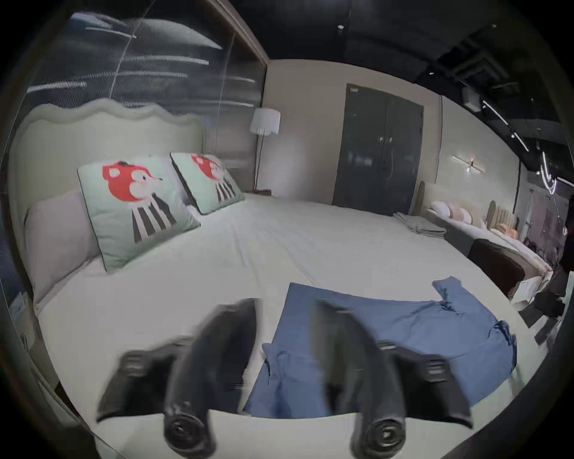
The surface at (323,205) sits 1195 mm from the camera.
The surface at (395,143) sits 2209 mm from the camera.
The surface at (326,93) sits 2135 mm from the camera.
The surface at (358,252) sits 575 mm from the camera.
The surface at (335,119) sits 2280 mm from the camera.
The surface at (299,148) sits 2549 mm from the camera.
